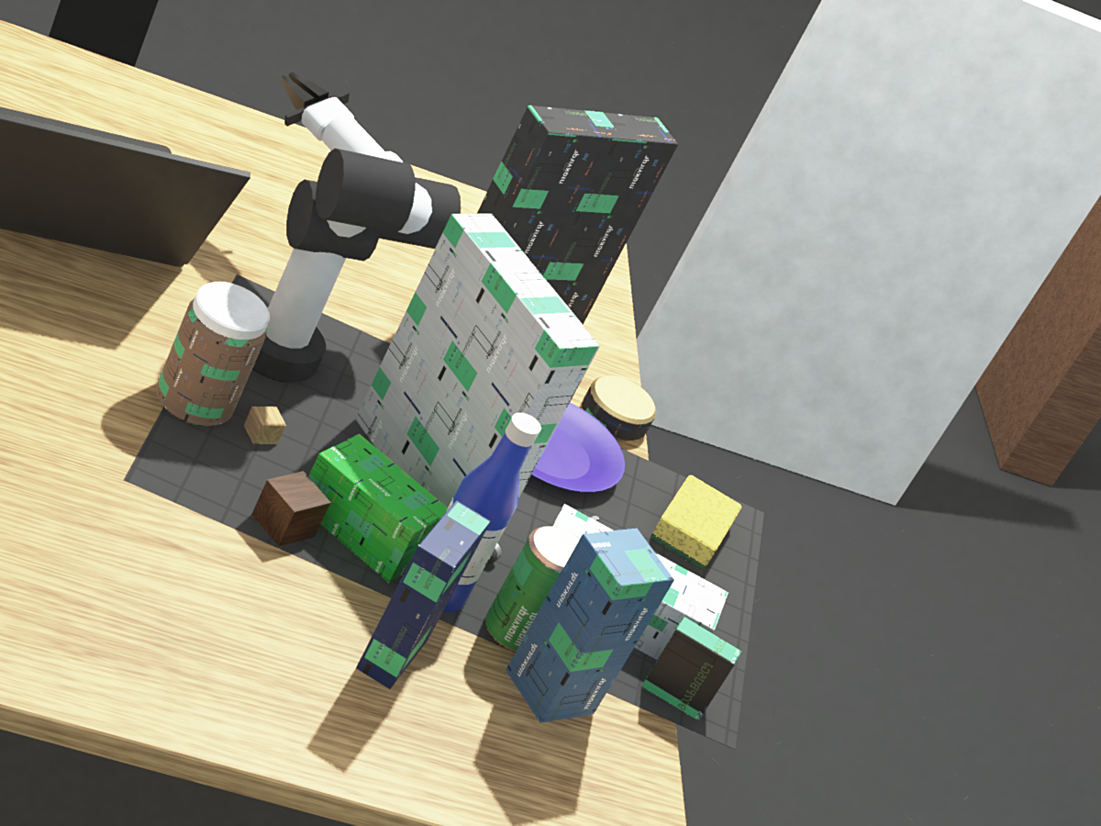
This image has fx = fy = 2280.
- distance camera the can at (620, 407)
I need it in centimeters.
- 266 centimetres.
- Compute the depth of the box at (691, 668) in camera coordinates. I need it in centimeters.
- 231 centimetres.
- Need depth of point (659, 680) from the camera. I need it in centimeters.
- 233 centimetres.
- I want to know how far the jar at (213, 354) is from the camera. I need it in centimeters.
- 231 centimetres.
- What distance separates point (700, 589) from the camera? I need it in centimeters.
- 239 centimetres.
- Depth reading at point (256, 407)? I need it in centimeters.
- 239 centimetres.
